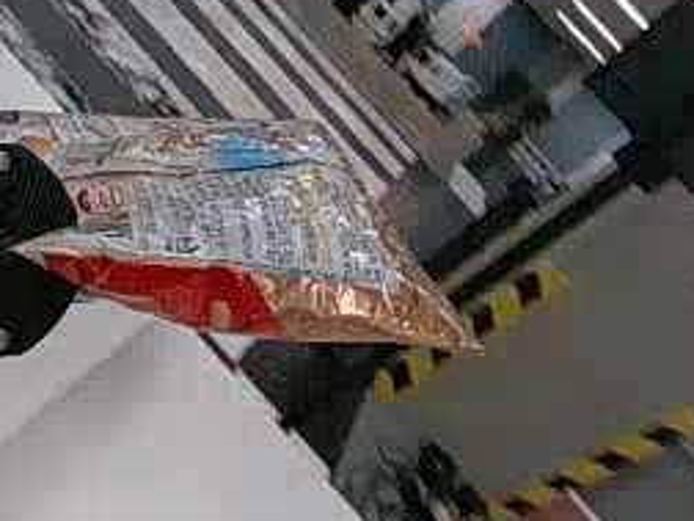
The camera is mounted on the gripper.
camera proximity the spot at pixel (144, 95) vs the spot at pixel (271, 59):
The spot at pixel (144, 95).
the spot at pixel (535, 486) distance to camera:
7.5 ft.
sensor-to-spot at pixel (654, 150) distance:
3.9 ft.
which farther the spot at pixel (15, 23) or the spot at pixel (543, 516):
The spot at pixel (543, 516).
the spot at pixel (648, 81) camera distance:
4.2 ft.
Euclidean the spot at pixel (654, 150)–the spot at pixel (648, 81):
0.6 ft.
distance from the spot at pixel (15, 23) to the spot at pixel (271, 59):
8.4 ft.
